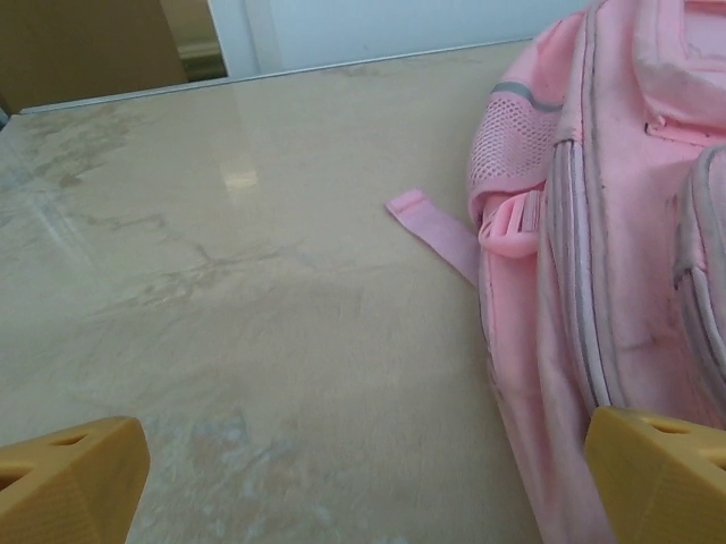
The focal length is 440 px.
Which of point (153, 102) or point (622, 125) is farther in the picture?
point (153, 102)

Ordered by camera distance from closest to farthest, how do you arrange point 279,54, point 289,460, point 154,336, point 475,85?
1. point 289,460
2. point 154,336
3. point 475,85
4. point 279,54

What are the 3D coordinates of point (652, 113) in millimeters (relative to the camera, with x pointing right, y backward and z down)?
(126, -187, -67)

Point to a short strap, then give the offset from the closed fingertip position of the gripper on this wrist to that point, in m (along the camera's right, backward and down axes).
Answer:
(437, 232), offset (0.044, -0.158, -0.055)

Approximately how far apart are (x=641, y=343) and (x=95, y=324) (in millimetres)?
243

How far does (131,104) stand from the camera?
41.2 centimetres

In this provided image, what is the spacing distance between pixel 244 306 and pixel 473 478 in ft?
0.441

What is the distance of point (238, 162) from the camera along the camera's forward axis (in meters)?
0.324

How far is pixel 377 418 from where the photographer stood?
181 millimetres

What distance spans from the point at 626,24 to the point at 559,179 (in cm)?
13.2

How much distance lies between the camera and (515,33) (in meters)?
0.523

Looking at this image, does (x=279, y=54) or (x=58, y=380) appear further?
(x=279, y=54)

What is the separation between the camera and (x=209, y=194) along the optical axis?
30.0 cm

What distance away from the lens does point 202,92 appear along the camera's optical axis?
16.34 inches

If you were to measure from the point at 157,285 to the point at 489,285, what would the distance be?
177 mm

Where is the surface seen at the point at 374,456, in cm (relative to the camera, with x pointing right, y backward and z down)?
(0.6, -17.1, 7.3)

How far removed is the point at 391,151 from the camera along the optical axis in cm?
31.5

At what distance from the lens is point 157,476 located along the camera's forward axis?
0.173 m
